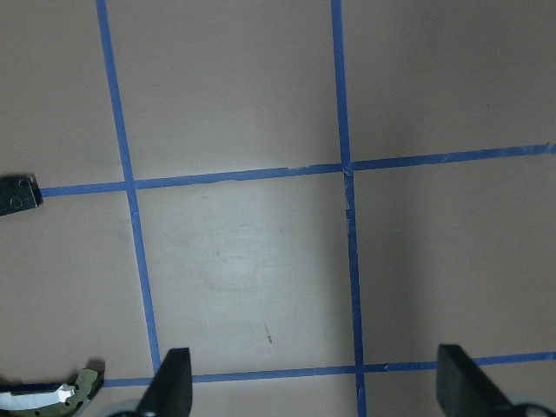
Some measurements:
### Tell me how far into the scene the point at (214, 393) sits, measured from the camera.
~51.5 centimetres

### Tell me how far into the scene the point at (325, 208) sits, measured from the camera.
~44.9 centimetres

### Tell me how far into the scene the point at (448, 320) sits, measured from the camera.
~47.9 centimetres

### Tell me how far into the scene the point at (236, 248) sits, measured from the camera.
~46.4 centimetres

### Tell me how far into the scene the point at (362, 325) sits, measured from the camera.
~48.4 centimetres

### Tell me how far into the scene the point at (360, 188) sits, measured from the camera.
~44.2 centimetres

